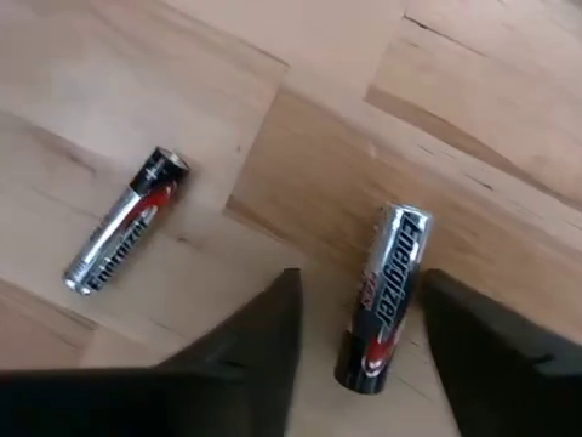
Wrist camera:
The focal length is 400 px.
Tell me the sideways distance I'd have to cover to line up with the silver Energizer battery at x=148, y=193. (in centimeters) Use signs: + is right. -5.5
